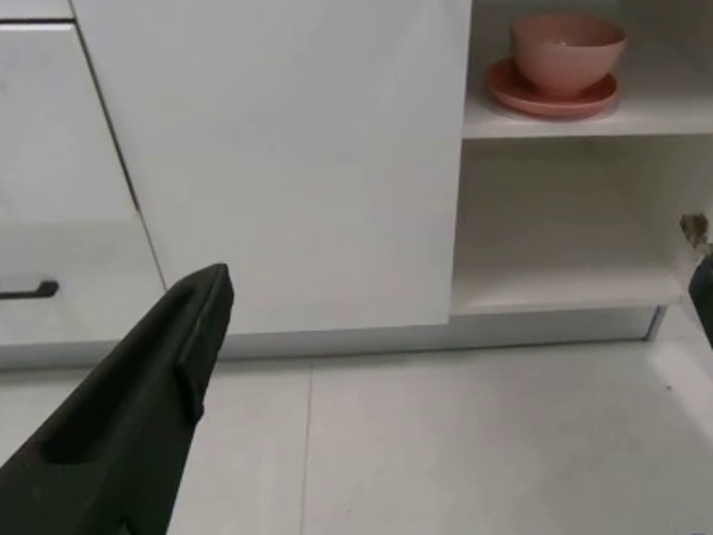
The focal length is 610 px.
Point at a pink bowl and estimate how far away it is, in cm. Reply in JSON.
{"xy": [587, 52], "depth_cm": 72.5}
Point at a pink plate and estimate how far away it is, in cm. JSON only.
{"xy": [509, 88], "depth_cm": 76.8}
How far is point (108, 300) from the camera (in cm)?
82.0
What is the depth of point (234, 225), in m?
0.754
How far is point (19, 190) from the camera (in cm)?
69.0
